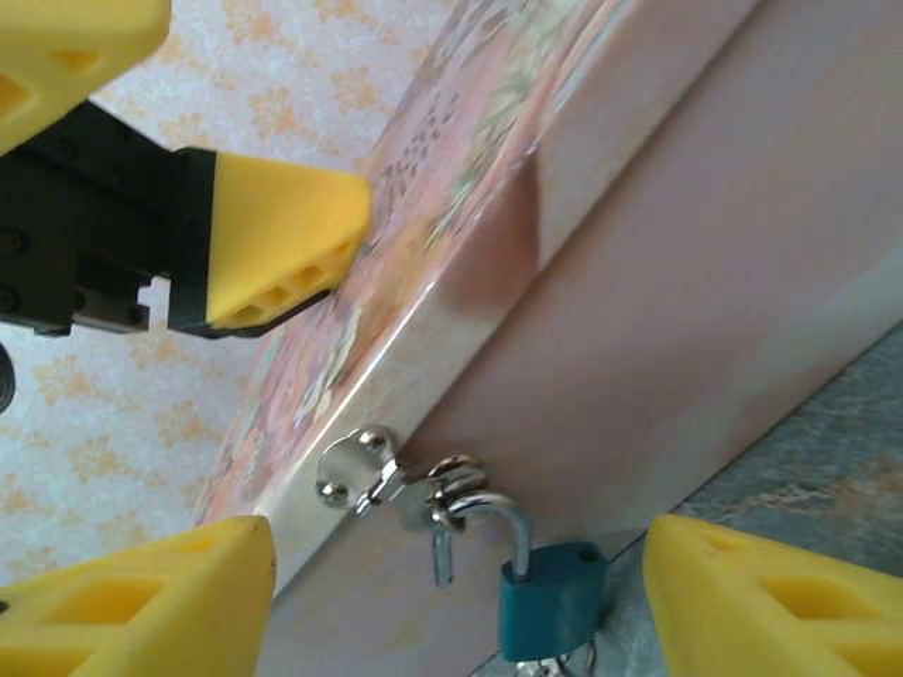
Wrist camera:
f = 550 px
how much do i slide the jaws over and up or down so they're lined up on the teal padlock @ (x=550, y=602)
Approximately 2.0 cm right and 3.4 cm down.
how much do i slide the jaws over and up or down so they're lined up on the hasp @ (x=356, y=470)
Approximately 2.0 cm left and 0.3 cm up.
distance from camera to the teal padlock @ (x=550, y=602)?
It's roughly 12.2 cm from the lens.
